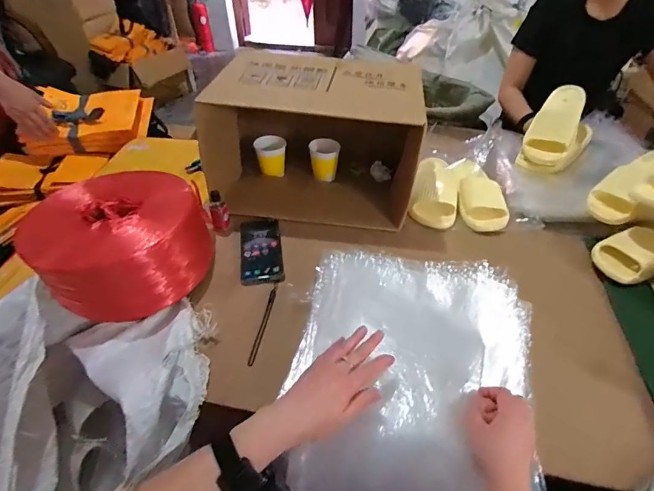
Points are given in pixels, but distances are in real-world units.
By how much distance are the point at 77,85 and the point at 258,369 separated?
97.25 inches

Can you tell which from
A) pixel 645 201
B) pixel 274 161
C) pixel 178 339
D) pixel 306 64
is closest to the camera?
pixel 178 339

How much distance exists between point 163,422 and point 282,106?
516 mm

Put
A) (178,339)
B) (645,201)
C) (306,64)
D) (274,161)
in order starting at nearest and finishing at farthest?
(178,339) → (645,201) → (306,64) → (274,161)

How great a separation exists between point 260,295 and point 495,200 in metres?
0.535

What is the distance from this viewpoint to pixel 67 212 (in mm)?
654

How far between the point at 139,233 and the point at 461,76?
95.34 inches

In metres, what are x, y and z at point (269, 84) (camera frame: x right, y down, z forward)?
(-0.106, -0.301, 0.742)

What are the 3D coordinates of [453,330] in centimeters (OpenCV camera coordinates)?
(20.0, 13.3, 60.7)

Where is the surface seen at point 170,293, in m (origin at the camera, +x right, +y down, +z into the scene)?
(-0.251, 0.078, 0.651)

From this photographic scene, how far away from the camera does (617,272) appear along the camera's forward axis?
71.1cm

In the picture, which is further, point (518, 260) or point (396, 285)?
point (518, 260)

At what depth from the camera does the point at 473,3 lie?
2.345 metres

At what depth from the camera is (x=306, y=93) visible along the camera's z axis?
721 millimetres

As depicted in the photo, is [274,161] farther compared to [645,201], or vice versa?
[274,161]

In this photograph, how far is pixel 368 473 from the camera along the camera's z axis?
1.583ft

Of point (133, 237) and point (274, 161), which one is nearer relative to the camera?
point (133, 237)

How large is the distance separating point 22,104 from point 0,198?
245 millimetres

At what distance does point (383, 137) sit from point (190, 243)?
0.507m

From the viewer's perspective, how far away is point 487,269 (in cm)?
67.1

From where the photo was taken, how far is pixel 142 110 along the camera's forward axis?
1.255 meters

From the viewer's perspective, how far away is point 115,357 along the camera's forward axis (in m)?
0.595

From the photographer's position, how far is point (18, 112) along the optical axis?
1.020 metres
